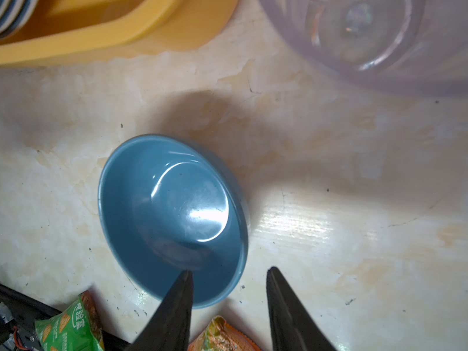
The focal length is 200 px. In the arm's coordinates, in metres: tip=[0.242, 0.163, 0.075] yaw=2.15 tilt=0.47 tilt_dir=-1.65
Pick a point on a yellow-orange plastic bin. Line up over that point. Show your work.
Yellow-orange plastic bin: at (148, 27)
Where the gripper would land: (241, 252)
Offset right in the picture ≈ -0.027 m
Offset up in the picture ≈ 0.103 m
Picture right, in the arm's axes = (cos(yaw), sin(yaw)) = (cos(2.15), sin(2.15)) = (-0.547, 0.837)
Picture up, in the arm's axes = (-sin(yaw), cos(yaw)) = (-0.837, -0.547)
Move = offset right × picture right + offset up × picture up = -0.027 × (-0.547, 0.837) + 0.103 × (-0.837, -0.547) = (-0.071, -0.079) m
New position = tip + move = (0.242, 0.163) + (-0.071, -0.079) = (0.171, 0.084) m
Distance to move = √((-0.071)² + (-0.079)²) = 0.106 m
Lined up before moving (within 0.02 m)? 0.106 ≥ 0.02, so no
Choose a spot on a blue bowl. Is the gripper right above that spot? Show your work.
Blue bowl: at (173, 212)
Where the gripper would land: (241, 252)
Offset right in the picture ≈ -0.075 m
Offset up in the picture ≈ -0.002 m
Picture right, in the arm's axes = (cos(yaw), sin(yaw)) = (cos(2.15), sin(2.15)) = (-0.547, 0.837)
Picture up, in the arm's axes = (-sin(yaw), cos(yaw)) = (-0.837, -0.547)
Move = offset right × picture right + offset up × picture up = -0.075 × (-0.547, 0.837) + (-0.002) × (-0.837, -0.547) = (0.043, -0.062) m
New position = tip + move = (0.242, 0.163) + (0.043, -0.062) = (0.285, 0.101) m
Distance to move = √(0.043² + (-0.062)²) = 0.075 m
Lined up (within 0.02 m)? 0.075 ≥ 0.02, so no
